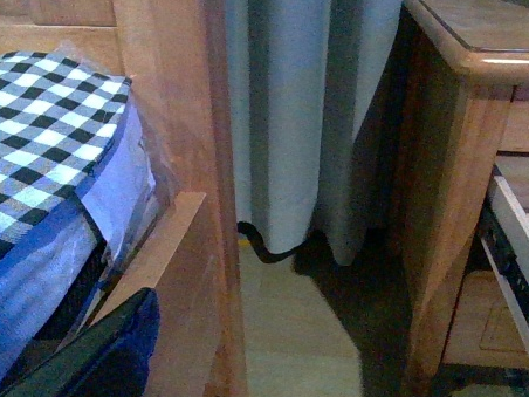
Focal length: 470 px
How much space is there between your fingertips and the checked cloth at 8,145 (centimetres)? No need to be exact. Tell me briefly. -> I estimate 22 cm.
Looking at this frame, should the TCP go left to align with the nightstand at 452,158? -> No.
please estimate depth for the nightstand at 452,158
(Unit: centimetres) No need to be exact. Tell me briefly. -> 44 cm or so.
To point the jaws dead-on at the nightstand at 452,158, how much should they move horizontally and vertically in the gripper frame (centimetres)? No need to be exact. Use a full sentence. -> The gripper should go 14 cm to the right and 11 cm down.
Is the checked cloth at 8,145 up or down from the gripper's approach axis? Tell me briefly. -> Shift down.
